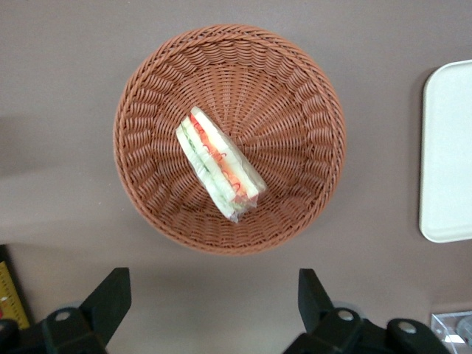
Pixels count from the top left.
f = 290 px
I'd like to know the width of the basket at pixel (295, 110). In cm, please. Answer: I'd estimate 28.7cm.
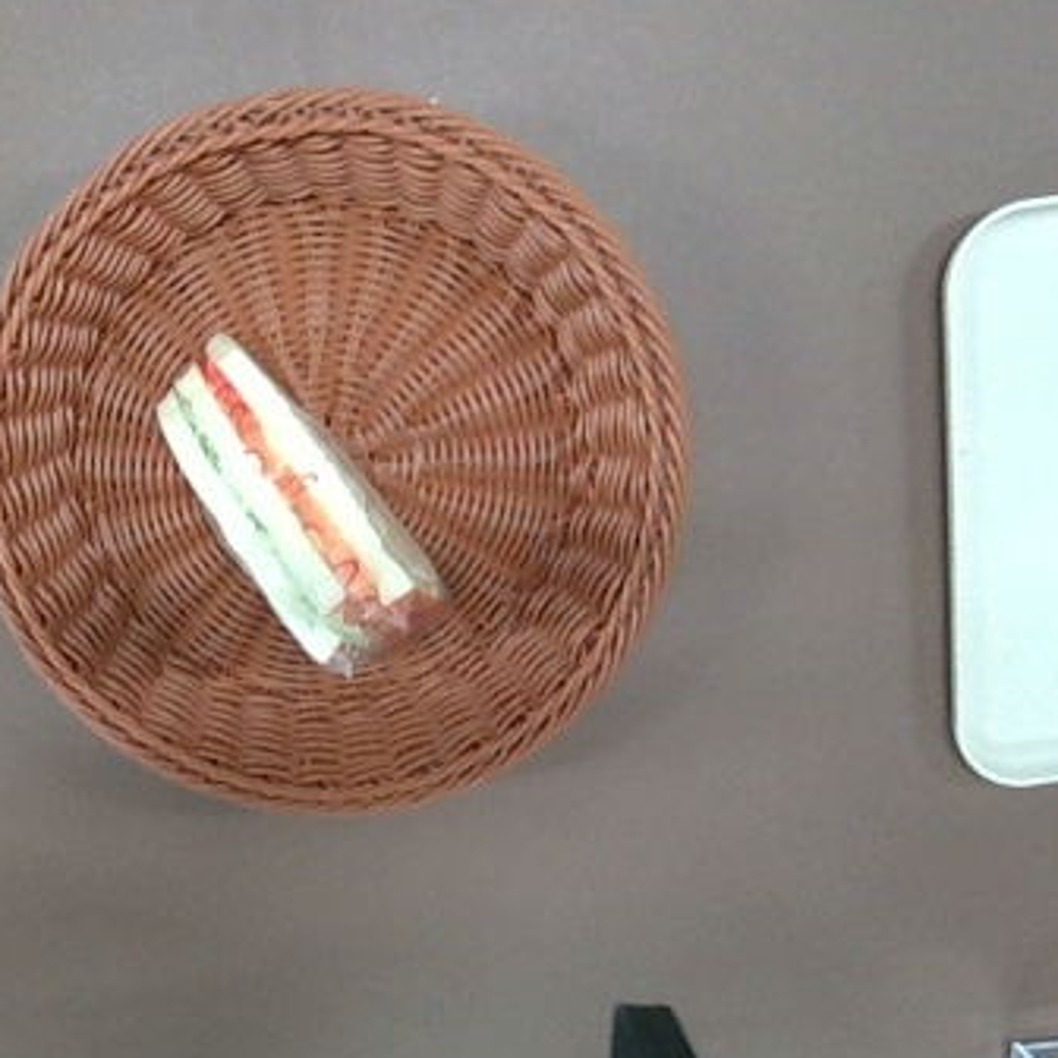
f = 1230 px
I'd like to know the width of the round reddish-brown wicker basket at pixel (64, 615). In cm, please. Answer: I'd estimate 28.9cm.
